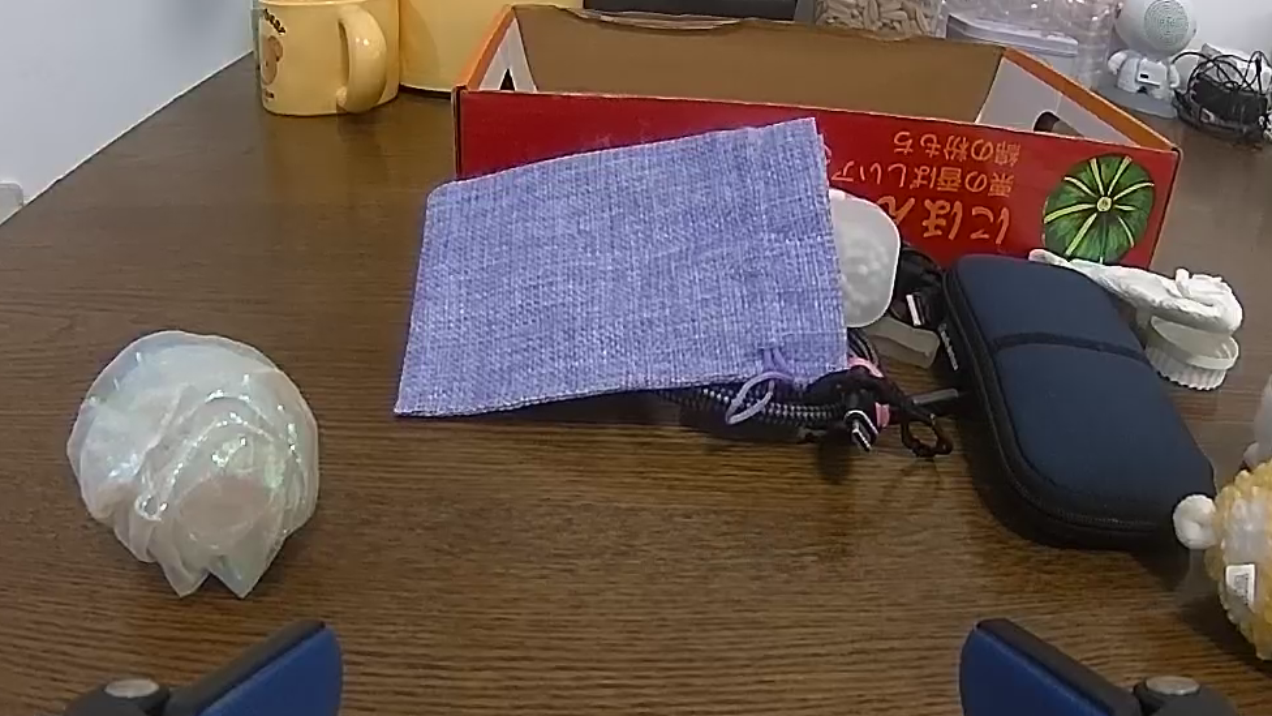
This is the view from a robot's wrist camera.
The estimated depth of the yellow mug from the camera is 56.4 cm.
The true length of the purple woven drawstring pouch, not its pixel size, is 14.1 cm.
